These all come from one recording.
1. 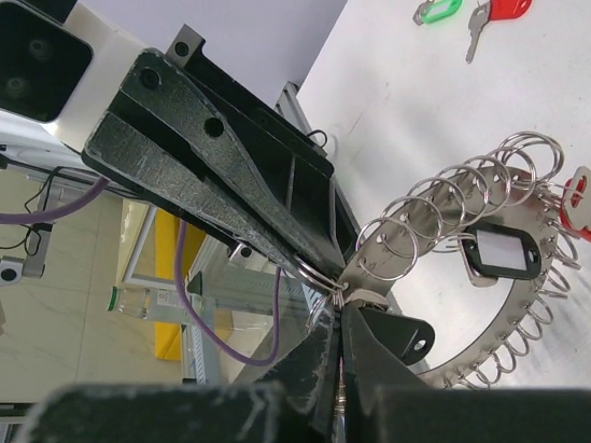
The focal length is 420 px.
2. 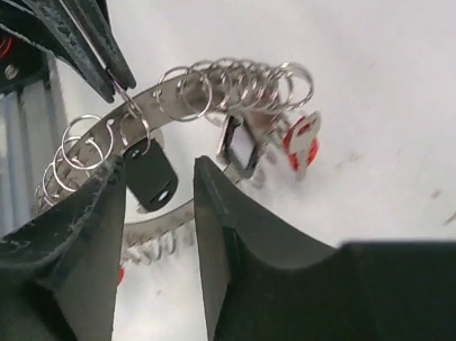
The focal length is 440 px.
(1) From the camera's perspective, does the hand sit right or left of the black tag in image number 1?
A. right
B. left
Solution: B. left
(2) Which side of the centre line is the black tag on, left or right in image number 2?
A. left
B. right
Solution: A. left
